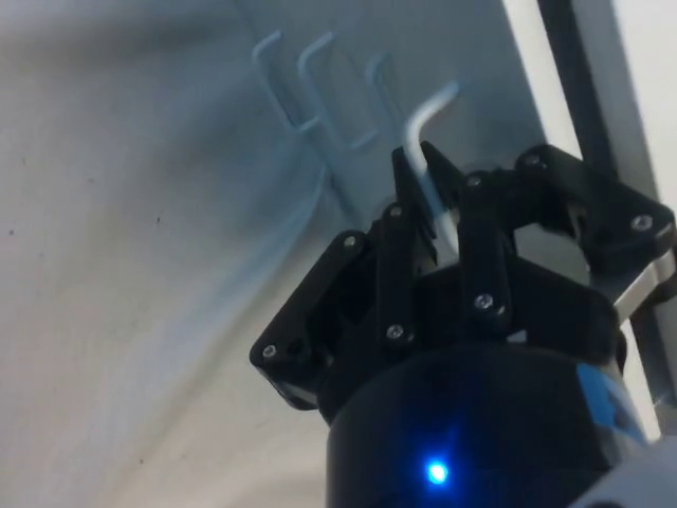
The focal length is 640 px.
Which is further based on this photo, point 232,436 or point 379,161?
point 232,436

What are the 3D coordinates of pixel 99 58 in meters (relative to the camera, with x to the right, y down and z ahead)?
(-0.162, -0.139, 0.438)

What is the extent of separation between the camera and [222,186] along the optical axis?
1.662 feet

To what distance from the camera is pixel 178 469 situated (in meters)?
0.574

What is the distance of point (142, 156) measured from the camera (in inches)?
18.54

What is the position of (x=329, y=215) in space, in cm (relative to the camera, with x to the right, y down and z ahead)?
(-1.0, -4.4, 56.0)

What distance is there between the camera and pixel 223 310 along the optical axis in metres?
0.541

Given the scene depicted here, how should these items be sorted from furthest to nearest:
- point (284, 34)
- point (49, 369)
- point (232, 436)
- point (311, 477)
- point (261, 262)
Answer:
point (311, 477) → point (232, 436) → point (261, 262) → point (49, 369) → point (284, 34)

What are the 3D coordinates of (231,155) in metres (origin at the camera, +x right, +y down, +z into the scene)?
(-0.085, -0.086, 0.502)

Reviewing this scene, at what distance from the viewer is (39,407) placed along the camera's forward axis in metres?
0.498

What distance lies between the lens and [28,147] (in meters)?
0.435

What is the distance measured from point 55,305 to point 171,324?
89 millimetres

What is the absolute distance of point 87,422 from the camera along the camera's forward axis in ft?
1.703

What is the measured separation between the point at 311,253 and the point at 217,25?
0.651 feet

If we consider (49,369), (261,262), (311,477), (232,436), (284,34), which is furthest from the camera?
(311,477)

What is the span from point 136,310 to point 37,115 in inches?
6.31

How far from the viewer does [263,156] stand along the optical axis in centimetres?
51.5

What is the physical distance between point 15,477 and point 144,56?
13.28 inches

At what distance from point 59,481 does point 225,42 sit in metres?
0.369

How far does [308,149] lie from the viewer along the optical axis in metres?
0.533

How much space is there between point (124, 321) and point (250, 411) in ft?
0.493

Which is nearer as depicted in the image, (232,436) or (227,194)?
(227,194)
